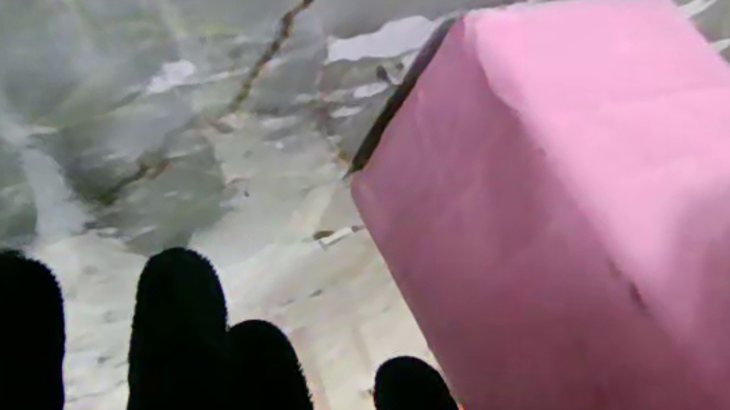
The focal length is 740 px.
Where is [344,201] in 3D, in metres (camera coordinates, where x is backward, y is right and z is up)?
(-0.176, -0.005, 0.001)

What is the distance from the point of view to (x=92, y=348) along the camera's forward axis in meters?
0.189

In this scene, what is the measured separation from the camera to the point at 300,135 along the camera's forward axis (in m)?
0.140

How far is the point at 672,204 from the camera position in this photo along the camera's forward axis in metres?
0.115

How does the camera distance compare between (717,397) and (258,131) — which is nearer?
(717,397)

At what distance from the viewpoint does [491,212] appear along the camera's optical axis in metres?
0.127

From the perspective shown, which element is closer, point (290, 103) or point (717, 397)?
point (717, 397)

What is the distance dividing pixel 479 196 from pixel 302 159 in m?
0.039

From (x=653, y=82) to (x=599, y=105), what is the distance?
0.016 meters

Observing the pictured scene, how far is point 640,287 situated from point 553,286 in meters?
0.015

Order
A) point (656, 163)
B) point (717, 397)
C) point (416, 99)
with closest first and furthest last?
1. point (717, 397)
2. point (656, 163)
3. point (416, 99)

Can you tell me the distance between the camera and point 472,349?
0.423 ft

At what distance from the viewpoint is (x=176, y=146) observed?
125 mm

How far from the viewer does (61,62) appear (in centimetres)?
9.7

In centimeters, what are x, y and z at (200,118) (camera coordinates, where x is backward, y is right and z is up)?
(-12.1, -2.7, 1.4)

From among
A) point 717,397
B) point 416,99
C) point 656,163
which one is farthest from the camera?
point 416,99

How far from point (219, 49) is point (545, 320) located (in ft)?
0.216

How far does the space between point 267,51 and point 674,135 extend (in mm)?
70

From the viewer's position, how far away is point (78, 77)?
0.101 meters

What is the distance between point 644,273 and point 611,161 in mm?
20

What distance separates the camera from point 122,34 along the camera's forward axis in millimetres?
97

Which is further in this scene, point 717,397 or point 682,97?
point 682,97

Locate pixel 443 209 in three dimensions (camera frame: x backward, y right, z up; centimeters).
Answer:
(-13.9, 1.5, -0.1)
